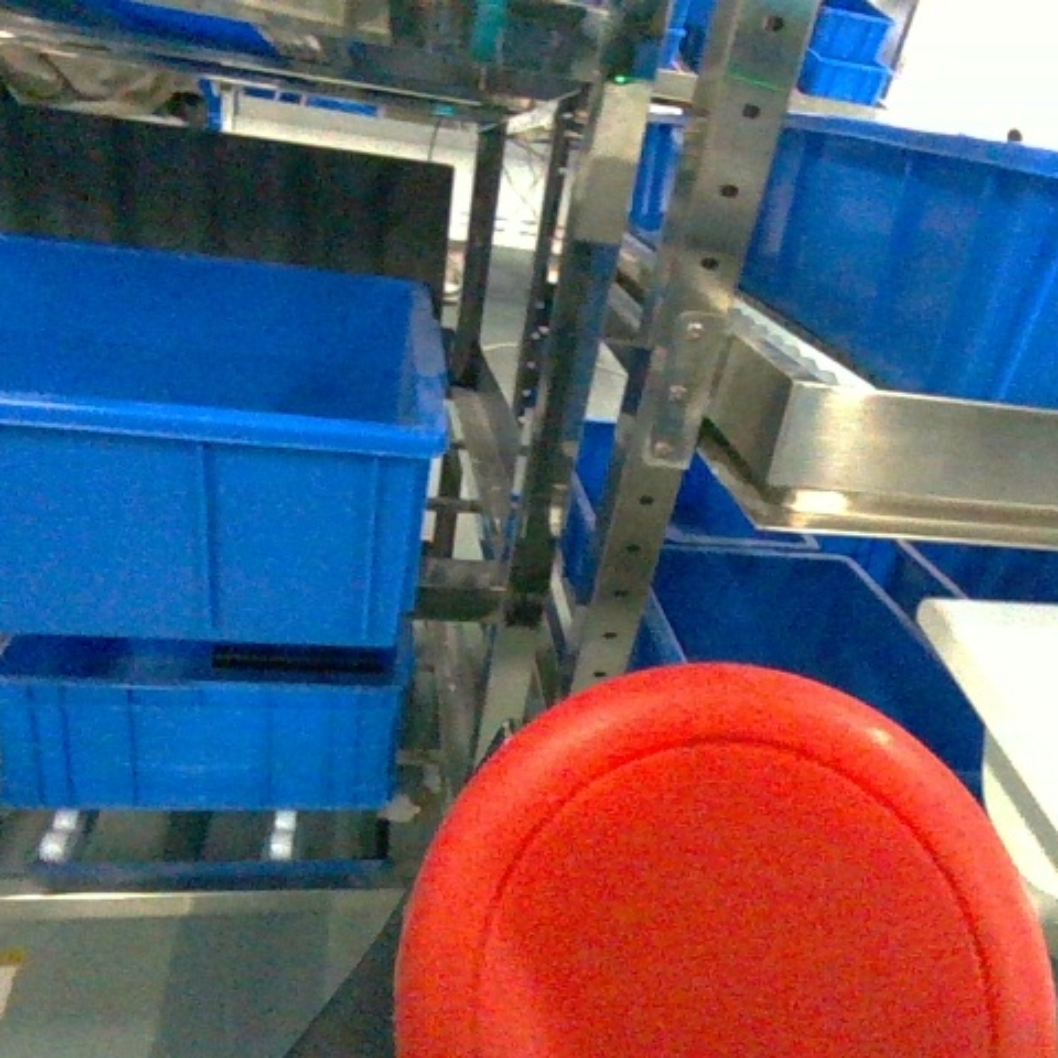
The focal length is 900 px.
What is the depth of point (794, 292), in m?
0.808
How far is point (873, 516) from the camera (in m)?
0.599
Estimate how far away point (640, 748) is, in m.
0.072
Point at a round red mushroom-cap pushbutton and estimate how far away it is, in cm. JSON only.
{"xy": [728, 871], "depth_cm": 7.1}
